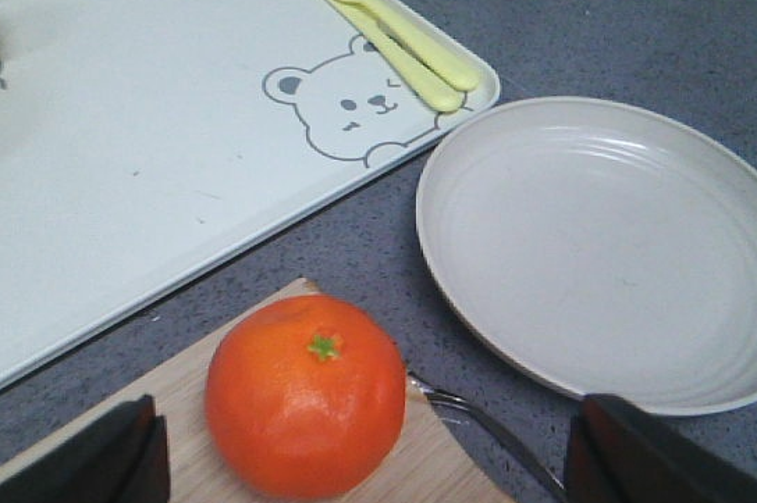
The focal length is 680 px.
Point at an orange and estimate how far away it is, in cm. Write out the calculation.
Pixel: (304, 403)
Edges: (233, 469), (377, 325)
Apparent span = sqrt((377 - 233)^2 + (469 - 325)^2) = 204 px
Physical span: about 6.9 cm
Depth = focal length * physical span / apparent span = 680 * 6.9 / 204 = 23.0 cm
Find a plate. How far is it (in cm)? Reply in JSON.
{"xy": [604, 243], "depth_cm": 36.3}
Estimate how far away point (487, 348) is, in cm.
31.8
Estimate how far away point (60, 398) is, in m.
0.277
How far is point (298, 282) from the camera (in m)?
0.308
